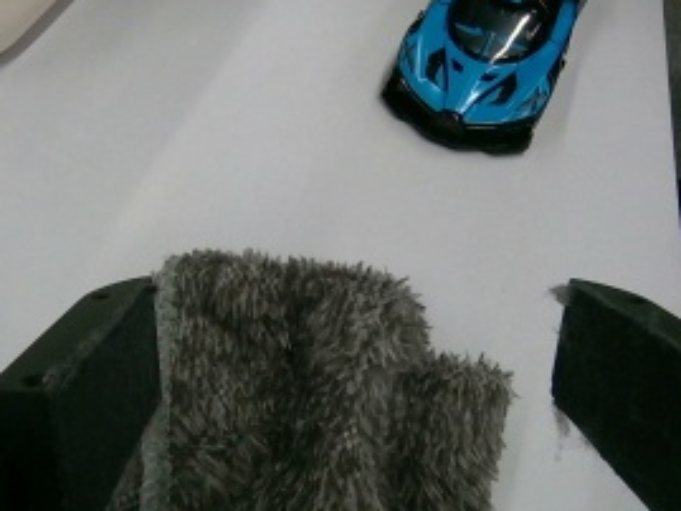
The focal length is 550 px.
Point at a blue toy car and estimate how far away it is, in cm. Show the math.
Position in the image: (482, 54)
Edge pixels: (420, 17), (559, 72)
Span in the image = √((559 - 420)² + (72 - 17)²) = 149 px
True span ≈ 6.4 cm
Depth = focal length · true span / span in the image = 550 · 6.4 / 149 = 23.6 cm
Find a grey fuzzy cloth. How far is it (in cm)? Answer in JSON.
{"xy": [310, 469], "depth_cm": 11.7}
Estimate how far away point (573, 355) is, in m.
0.10
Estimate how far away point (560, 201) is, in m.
0.22
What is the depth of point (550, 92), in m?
0.23
